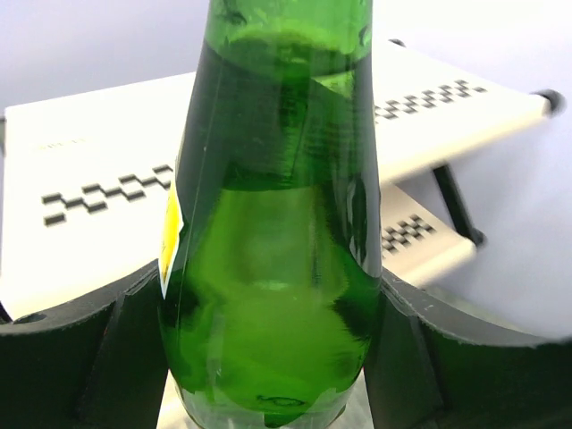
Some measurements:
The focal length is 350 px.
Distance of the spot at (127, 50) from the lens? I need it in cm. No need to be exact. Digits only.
43

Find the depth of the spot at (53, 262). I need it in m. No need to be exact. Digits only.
0.19

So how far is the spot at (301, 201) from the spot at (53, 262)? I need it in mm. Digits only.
173

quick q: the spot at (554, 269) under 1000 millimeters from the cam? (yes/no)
Yes.

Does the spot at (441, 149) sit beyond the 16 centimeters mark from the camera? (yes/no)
Yes.

